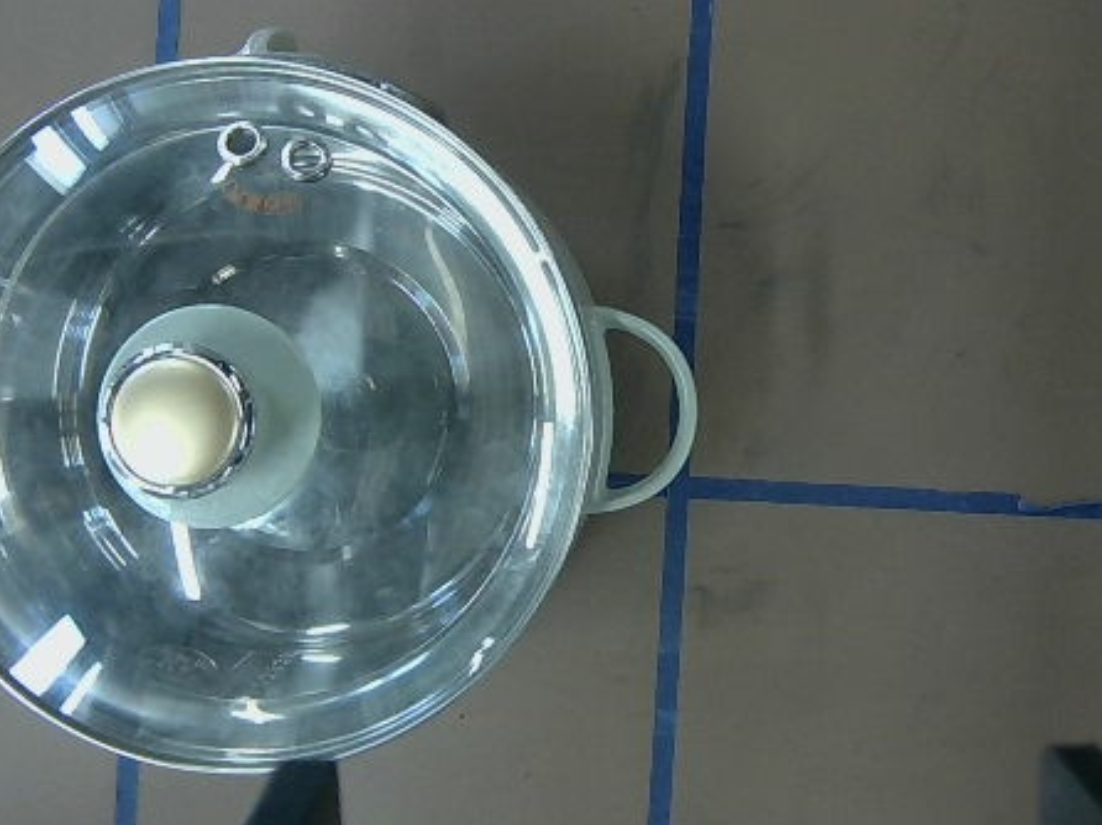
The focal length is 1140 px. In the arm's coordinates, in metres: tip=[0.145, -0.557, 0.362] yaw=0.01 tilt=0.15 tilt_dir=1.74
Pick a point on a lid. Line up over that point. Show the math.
Lid: pixel (235, 401)
Spot straight below the gripper: (645, 522)
Offset right in the picture ≈ -0.120 m
Offset up in the picture ≈ 0.055 m
Picture right, in the arm's axes = (cos(yaw), sin(yaw)) = (cos(0.01), sin(0.01)) = (1.000, 0.010)
Picture up, in the arm's axes = (-sin(yaw), cos(yaw)) = (-0.010, 1.000)
Move = offset right × picture right + offset up × picture up = -0.120 × (1.000, 0.010) + 0.055 × (-0.010, 1.000) = (-0.121, 0.054) m
Target = tip + move = (0.145, -0.557) + (-0.121, 0.054) = (0.024, -0.503) m
Length of the move = √((-0.121)² + 0.054²) = 0.133 m
Lined up already (within 0.02 m)? 0.133 ≥ 0.02, so no
